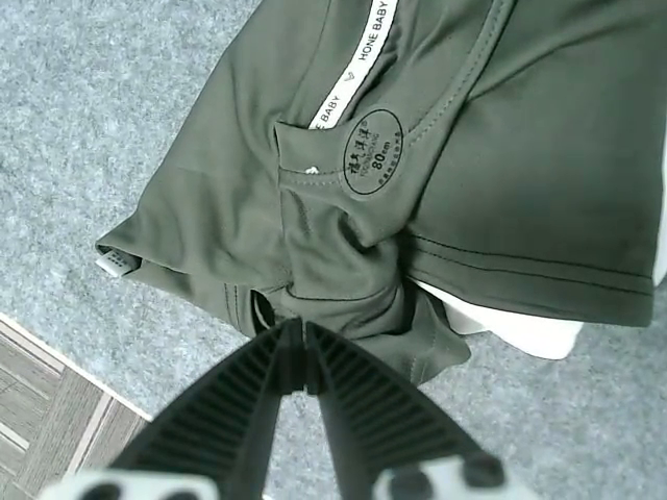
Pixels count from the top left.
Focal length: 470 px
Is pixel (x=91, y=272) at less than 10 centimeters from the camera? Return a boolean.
false
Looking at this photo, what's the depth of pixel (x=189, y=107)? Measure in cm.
21.8 centimeters
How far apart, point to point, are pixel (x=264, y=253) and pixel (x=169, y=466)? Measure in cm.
14.2 centimeters
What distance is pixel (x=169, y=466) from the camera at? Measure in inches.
3.2 inches
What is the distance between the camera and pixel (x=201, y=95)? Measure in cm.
21.6 centimeters
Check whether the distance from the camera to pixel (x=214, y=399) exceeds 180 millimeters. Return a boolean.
false
